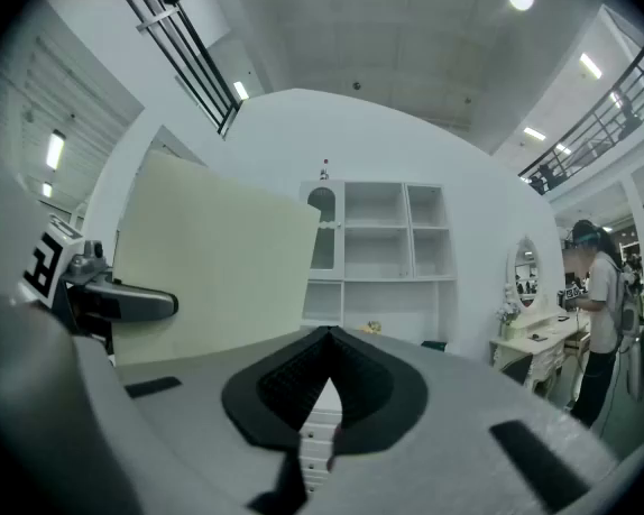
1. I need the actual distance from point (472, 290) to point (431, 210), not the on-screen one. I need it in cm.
71.7 centimeters
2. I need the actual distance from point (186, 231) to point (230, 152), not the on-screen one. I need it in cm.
206.1 centimeters
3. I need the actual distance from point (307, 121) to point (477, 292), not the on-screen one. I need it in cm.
230.8 centimeters
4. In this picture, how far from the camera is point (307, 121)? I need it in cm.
152.7 centimeters
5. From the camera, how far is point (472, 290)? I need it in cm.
104.7 centimeters
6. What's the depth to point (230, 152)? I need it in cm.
160.4 centimeters
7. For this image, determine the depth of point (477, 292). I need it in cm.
103.6 centimeters
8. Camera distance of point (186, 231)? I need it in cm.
16.2 centimeters
